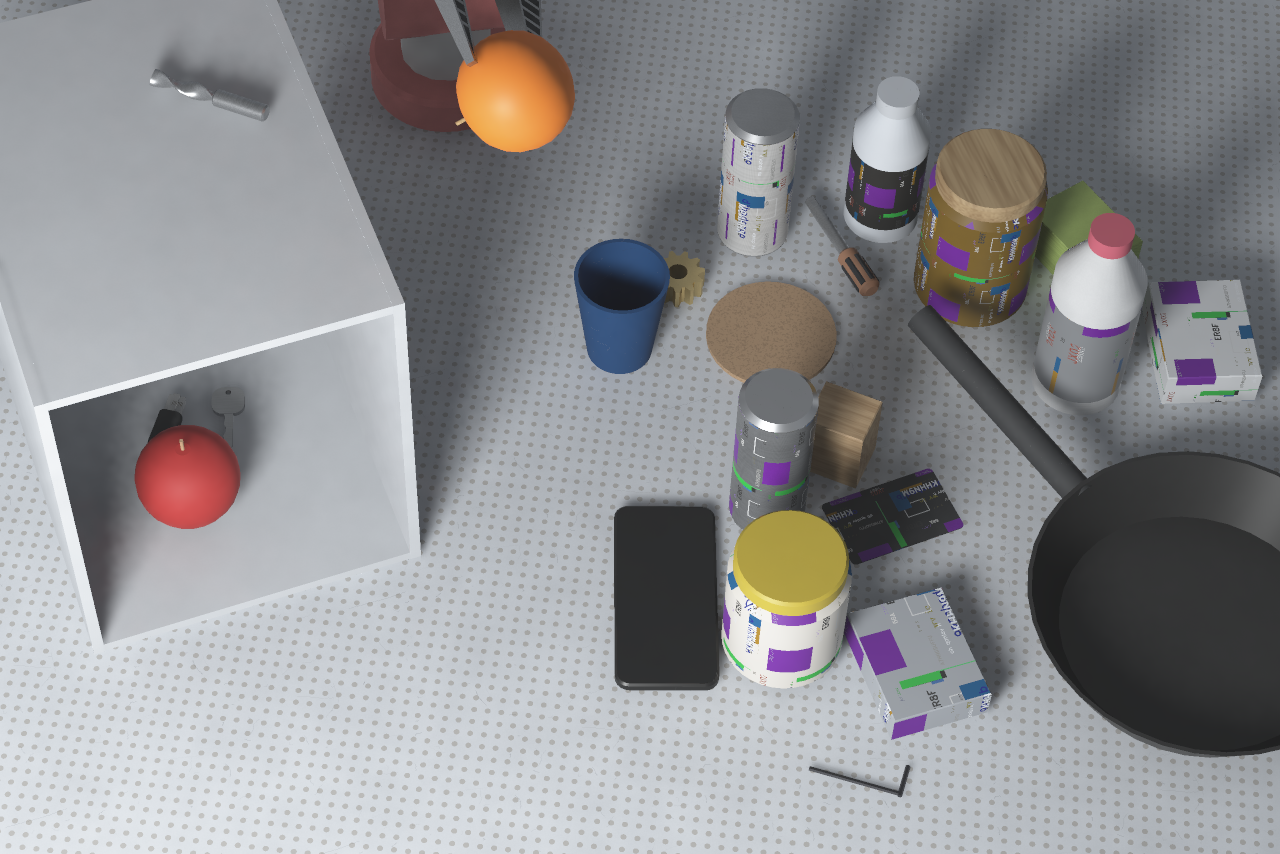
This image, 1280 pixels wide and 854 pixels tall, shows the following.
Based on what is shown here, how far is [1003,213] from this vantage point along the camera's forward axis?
202.3 centimetres

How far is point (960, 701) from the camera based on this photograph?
6.289 ft

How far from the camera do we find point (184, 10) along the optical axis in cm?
191.0

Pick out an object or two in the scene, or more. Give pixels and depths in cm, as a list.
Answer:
- gear [684, 279]: 212.7 cm
- card [892, 516]: 203.0 cm

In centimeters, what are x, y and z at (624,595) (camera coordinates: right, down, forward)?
(-1.1, 11.4, 197.8)

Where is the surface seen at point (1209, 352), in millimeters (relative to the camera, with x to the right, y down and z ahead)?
(407, -53, 2083)

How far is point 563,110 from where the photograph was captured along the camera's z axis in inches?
68.80

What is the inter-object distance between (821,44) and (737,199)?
235 millimetres

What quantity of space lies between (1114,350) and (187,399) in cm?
65.3

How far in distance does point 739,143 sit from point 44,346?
1.815 feet

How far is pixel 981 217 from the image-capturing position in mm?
2028

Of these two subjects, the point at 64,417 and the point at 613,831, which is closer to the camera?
the point at 613,831

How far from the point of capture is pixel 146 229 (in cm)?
180.2

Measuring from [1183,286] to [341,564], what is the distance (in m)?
0.643

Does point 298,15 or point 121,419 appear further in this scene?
point 298,15

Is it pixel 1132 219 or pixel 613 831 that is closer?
pixel 613 831

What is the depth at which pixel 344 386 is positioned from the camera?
6.798ft

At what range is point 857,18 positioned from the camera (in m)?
2.307
